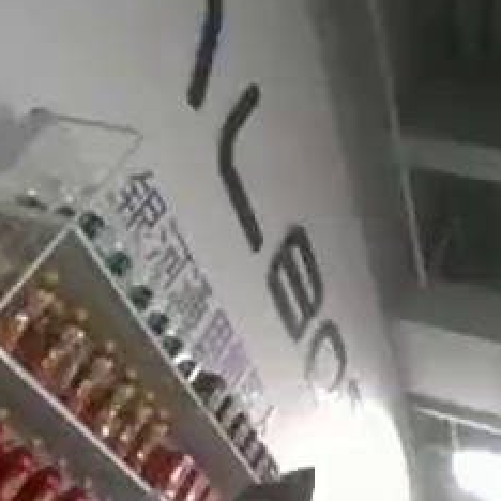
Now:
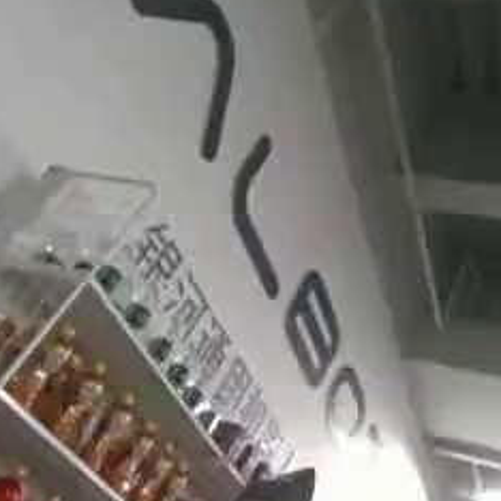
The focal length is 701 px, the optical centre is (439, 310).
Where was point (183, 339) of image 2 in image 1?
[164, 288]
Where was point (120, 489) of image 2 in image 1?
[101, 434]
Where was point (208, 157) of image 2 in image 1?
[195, 105]
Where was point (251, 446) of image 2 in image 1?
[231, 397]
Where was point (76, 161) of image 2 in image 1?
[58, 105]
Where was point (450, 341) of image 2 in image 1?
[433, 301]
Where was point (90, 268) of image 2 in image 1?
[73, 214]
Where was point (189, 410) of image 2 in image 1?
[170, 359]
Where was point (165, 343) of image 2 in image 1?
[147, 292]
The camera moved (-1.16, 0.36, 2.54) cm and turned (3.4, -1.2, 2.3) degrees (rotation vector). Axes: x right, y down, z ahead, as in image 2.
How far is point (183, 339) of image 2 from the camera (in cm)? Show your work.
Match in image 1: (164, 288)
Lens distortion: small
Without the rotation = (164, 288) rotated by (-3.4, 1.2, -2.3) degrees = (181, 340)
Disparity in x = 181 - 183 = -2 px, too small to triangulate
Estimated depth: about 247.7 cm
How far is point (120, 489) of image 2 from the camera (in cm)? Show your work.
Match in image 1: (101, 434)
Lens distortion: small
Without the rotation = (101, 434) rotated by (-3.4, 1.2, -2.3) degrees = (121, 489)
Disparity in x = 121 - 120 = 1 px, too small to triangulate
Estimated depth: about 196.9 cm
